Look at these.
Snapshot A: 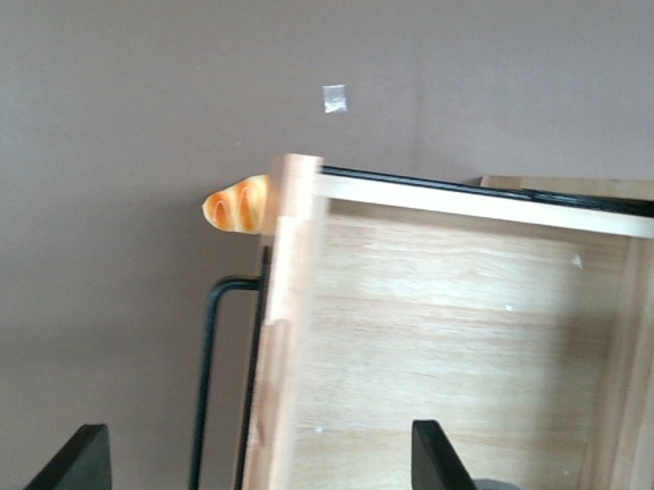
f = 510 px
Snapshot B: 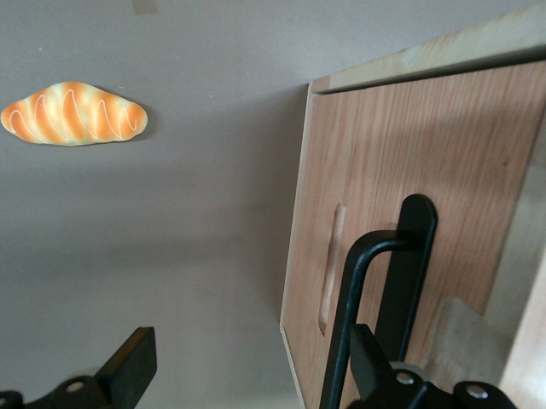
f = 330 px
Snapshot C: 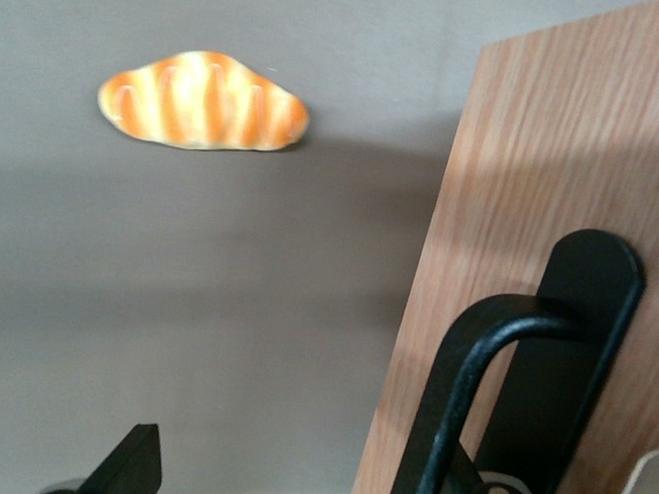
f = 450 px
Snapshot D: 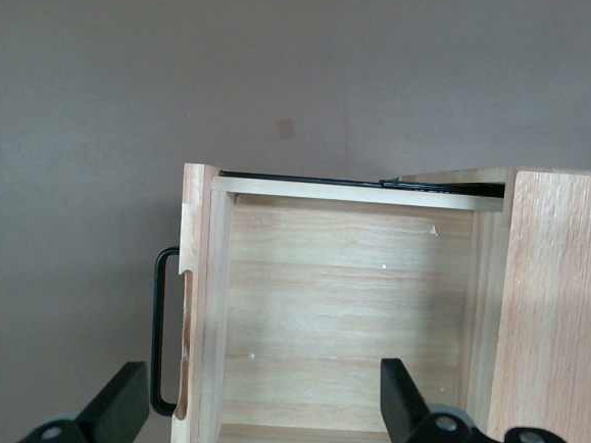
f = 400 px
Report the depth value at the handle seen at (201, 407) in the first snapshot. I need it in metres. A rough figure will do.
0.34
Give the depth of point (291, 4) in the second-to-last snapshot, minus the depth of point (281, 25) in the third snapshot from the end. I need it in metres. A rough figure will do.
-0.05
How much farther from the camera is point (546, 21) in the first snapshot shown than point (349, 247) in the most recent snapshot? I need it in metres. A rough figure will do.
0.18
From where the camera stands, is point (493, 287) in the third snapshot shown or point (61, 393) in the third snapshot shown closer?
point (493, 287) in the third snapshot shown
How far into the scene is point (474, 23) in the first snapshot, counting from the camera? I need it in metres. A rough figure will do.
0.59
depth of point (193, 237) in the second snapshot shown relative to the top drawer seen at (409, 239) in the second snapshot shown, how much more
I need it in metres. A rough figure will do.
0.25
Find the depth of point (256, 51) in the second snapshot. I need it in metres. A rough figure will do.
0.37
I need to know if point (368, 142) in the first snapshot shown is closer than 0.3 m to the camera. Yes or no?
no
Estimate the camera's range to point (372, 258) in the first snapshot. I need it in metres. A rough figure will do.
0.38
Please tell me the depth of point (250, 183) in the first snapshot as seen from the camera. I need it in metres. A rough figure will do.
0.54
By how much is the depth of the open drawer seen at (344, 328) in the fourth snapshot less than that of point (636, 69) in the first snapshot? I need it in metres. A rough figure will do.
0.20
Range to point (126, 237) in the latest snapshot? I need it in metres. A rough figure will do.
0.63
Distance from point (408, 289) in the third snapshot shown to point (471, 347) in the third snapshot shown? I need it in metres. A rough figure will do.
0.29
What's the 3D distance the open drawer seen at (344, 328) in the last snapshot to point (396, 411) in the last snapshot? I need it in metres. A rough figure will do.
0.31
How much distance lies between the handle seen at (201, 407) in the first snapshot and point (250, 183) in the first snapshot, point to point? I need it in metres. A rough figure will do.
0.26
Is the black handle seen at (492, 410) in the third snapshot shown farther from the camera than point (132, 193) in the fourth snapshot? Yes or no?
no
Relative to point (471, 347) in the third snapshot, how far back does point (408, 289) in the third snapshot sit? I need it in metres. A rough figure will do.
0.29
